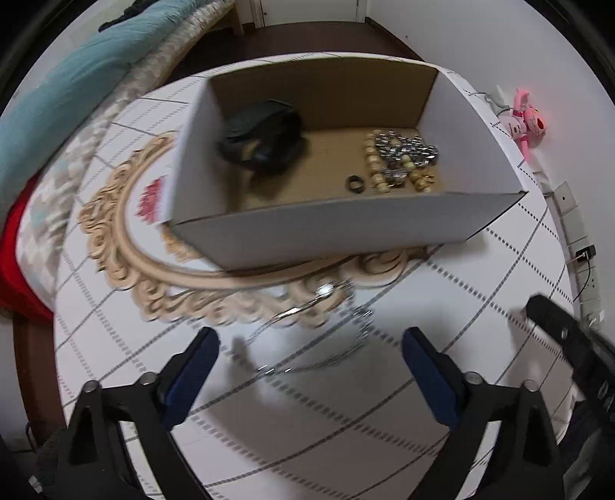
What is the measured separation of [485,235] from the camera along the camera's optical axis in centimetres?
14.8

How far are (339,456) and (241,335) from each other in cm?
10.1

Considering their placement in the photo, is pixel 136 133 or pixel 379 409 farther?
pixel 136 133

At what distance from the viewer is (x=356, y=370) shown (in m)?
0.126

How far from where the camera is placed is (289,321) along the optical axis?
13.6 centimetres

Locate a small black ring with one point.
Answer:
(355, 184)

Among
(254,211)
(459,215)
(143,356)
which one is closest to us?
(254,211)

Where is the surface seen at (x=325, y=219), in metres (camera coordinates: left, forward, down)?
(-0.007, 0.093, -0.017)

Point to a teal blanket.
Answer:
(68, 88)

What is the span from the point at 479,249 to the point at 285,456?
0.198 m

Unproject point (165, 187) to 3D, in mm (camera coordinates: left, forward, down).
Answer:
(61, 83, -31)

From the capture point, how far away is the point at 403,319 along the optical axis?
13.4 cm

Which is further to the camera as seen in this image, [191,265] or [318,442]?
[191,265]

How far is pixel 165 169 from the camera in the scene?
176 millimetres

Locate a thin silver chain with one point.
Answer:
(325, 291)

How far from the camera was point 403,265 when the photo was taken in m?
0.144

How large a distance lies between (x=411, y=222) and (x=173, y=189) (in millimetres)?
109

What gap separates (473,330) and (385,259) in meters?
0.083

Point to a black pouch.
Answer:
[265, 134]

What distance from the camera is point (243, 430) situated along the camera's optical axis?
4.57 inches

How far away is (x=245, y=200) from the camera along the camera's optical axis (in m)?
0.159

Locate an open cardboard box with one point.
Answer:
[346,222]
